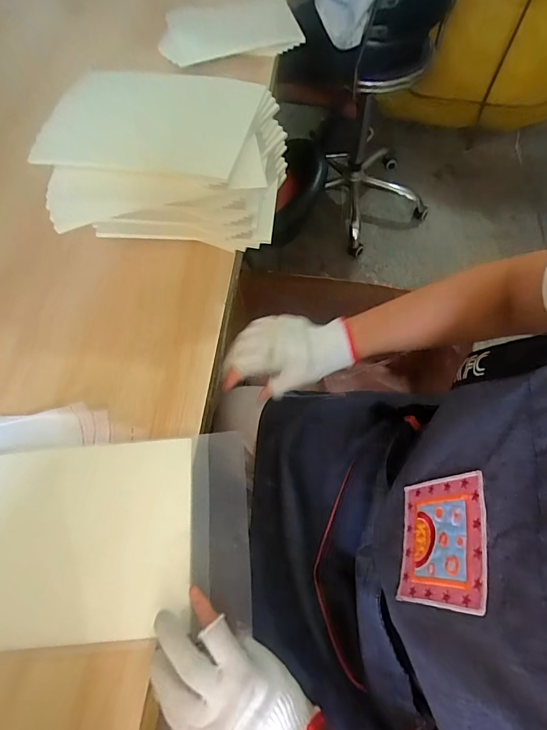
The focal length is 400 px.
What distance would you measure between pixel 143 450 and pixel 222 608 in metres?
0.18

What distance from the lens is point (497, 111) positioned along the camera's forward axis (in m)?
1.75

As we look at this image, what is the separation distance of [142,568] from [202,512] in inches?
3.03

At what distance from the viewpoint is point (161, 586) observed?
1.292 feet

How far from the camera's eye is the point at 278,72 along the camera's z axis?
1.16 meters

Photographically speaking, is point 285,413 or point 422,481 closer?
point 422,481

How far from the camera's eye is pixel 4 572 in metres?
0.40

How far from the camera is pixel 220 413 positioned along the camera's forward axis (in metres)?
0.58

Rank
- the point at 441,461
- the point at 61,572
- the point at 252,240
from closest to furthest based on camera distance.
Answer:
the point at 441,461
the point at 61,572
the point at 252,240

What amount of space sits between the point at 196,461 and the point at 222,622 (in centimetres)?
15.6

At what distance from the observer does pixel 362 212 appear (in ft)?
5.68

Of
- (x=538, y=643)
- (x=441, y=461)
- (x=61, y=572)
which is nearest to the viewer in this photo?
(x=538, y=643)

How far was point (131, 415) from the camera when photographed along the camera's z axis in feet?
1.55

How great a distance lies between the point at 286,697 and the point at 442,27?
1525 millimetres

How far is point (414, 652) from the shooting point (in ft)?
0.84

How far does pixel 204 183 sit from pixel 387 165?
62.06 inches

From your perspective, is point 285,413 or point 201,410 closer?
point 201,410

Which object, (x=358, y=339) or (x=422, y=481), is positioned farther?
(x=358, y=339)

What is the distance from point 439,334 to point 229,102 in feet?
1.23

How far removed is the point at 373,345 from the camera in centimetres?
47.6

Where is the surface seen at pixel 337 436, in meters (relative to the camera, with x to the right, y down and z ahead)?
(0.086, 0.097, 0.547)

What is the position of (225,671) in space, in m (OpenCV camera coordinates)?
(-0.041, 0.263, 0.347)

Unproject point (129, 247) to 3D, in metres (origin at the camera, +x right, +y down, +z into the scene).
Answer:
(-0.200, -0.163, 0.559)
